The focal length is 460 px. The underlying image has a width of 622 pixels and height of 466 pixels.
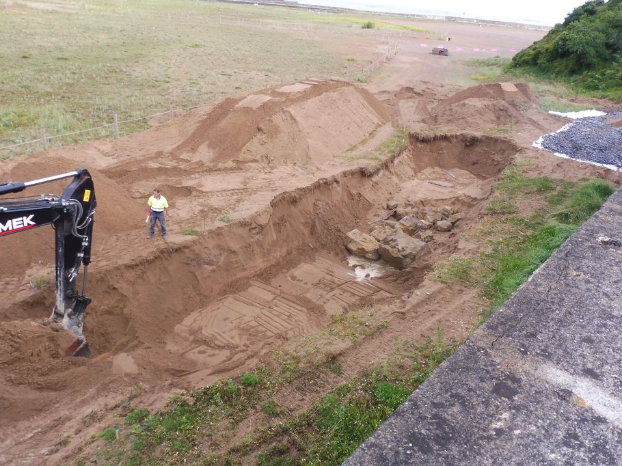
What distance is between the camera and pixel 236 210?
43.6ft

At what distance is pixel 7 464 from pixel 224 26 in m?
57.9

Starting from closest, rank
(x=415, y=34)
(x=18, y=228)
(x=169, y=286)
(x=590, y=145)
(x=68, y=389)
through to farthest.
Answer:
(x=18, y=228) < (x=68, y=389) < (x=169, y=286) < (x=590, y=145) < (x=415, y=34)

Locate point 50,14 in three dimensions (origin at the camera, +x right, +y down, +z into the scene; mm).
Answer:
(-28370, -23765, 50430)

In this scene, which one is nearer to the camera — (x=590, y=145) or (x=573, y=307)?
(x=573, y=307)

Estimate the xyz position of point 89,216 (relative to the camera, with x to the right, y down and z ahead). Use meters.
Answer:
(-3.84, -0.28, 8.05)

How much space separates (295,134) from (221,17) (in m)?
55.7

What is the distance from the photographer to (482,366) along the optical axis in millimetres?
5925

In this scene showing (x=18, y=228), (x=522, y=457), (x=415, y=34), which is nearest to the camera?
(x=522, y=457)

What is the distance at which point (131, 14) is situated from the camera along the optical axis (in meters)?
58.5

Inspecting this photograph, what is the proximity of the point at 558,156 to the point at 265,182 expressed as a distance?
12.1 m

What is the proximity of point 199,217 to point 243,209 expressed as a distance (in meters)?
1.28

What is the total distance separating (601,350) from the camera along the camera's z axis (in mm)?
6196

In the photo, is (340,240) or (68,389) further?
(340,240)

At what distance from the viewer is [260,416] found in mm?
7140

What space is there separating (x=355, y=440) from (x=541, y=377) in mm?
2534

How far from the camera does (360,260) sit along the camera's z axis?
14.4 meters

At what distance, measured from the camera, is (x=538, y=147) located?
19.9m

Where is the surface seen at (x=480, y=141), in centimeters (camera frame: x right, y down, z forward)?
(786, -426, 2157)

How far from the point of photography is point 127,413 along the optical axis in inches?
293

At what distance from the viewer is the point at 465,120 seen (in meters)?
23.4

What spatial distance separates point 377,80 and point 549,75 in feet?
40.4

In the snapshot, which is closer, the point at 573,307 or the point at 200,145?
the point at 573,307
